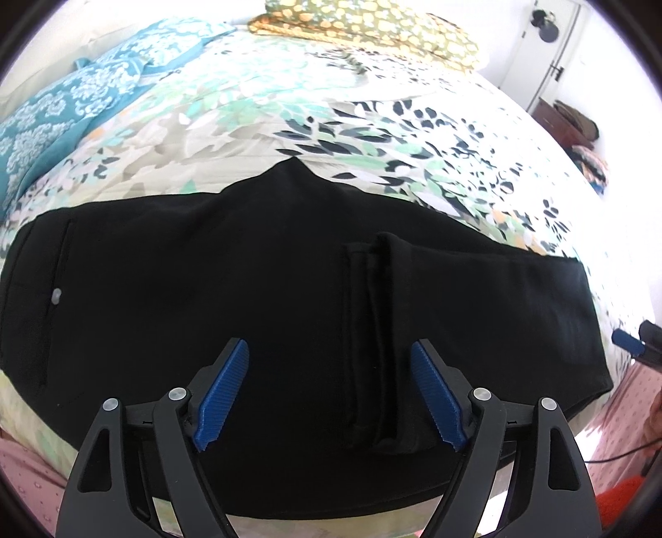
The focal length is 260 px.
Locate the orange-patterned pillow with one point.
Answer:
(364,25)

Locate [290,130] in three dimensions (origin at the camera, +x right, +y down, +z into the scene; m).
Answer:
(-0.049, -0.188, 0.297)

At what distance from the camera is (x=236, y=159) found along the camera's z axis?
249 millimetres

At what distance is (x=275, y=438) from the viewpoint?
109mm

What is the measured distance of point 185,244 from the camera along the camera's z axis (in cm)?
14.7

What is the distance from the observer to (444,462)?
0.347ft

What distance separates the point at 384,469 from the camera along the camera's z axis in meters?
0.105

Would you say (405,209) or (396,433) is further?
(405,209)

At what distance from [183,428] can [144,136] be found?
15.44 inches

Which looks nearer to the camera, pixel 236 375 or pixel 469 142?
pixel 236 375

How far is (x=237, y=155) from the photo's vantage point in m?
0.253

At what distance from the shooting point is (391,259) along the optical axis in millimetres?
144

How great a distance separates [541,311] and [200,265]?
26.6 centimetres

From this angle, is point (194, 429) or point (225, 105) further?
point (225, 105)

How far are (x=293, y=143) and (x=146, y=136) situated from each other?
0.227 metres

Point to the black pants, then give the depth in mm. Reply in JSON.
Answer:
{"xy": [248, 269], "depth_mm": 149}

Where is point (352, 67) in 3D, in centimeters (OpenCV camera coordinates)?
(6.7, -54.9, 51.5)

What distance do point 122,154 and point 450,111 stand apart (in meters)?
0.618

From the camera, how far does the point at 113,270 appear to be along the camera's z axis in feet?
0.406
